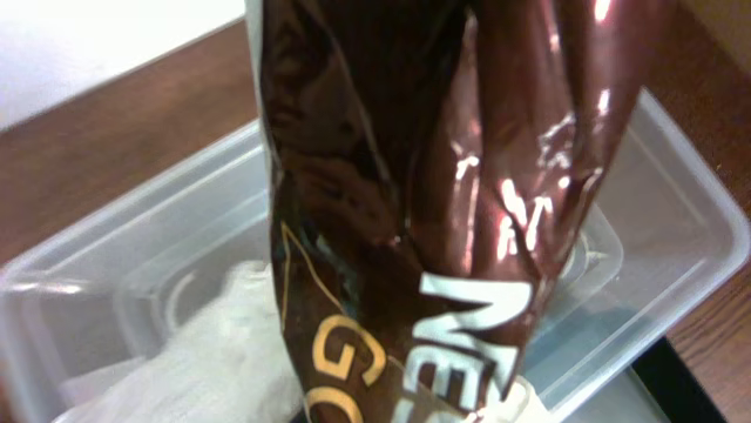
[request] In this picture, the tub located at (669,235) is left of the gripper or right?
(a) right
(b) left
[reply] (a)
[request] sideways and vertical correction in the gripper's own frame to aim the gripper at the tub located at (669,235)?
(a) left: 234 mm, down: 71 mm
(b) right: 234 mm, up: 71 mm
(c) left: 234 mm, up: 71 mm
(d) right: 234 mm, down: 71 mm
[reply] (d)
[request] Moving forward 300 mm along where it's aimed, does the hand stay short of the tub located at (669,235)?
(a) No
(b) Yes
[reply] (a)
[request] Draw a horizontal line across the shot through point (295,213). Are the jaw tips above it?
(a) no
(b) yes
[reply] (a)
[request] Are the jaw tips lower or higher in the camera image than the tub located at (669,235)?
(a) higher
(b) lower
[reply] (b)
